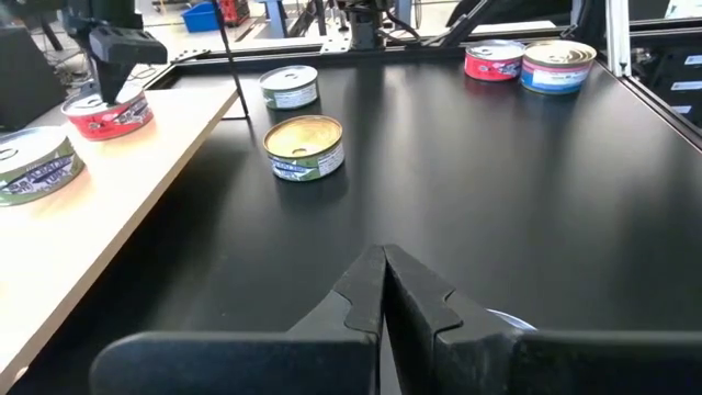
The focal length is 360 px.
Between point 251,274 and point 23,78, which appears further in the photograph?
point 23,78

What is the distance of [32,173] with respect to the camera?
0.998 ft

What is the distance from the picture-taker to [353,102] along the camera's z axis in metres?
0.505

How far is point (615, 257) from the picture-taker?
268 millimetres

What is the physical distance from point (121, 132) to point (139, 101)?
0.042 metres

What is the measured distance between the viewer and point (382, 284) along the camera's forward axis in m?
0.078

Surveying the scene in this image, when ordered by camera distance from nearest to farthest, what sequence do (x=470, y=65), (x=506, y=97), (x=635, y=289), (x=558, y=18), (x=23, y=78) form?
(x=635, y=289) → (x=506, y=97) → (x=470, y=65) → (x=558, y=18) → (x=23, y=78)

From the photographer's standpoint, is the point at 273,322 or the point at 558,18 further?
the point at 558,18

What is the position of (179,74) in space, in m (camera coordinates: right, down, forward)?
(-0.329, -0.239, 0.666)

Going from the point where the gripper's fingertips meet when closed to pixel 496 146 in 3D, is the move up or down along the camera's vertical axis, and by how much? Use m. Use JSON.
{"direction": "up", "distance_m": 0.079}

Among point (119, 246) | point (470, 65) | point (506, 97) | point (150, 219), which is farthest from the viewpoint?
point (470, 65)

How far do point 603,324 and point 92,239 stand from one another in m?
0.373

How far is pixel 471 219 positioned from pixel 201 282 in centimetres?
23.2

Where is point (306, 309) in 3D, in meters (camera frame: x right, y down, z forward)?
(-0.034, 0.079, 0.258)

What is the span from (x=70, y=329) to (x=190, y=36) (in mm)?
4006

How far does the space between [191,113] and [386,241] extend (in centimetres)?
29.6

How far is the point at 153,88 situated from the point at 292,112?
288mm

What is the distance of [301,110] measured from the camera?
504mm

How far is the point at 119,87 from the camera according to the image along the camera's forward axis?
0.391 metres

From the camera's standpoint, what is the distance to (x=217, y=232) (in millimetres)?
330

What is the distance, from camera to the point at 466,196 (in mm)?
333

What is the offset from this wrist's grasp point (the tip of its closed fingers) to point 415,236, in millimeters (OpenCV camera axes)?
(42, 11, 193)

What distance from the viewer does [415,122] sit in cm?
44.8

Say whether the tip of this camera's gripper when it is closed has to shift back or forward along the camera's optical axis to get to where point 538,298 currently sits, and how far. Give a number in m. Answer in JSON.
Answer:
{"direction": "forward", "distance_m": 0.138}

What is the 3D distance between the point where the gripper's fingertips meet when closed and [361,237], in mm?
199

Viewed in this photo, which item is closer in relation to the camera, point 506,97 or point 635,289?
point 635,289

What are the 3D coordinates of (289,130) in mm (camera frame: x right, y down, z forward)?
(-72, -79, 400)
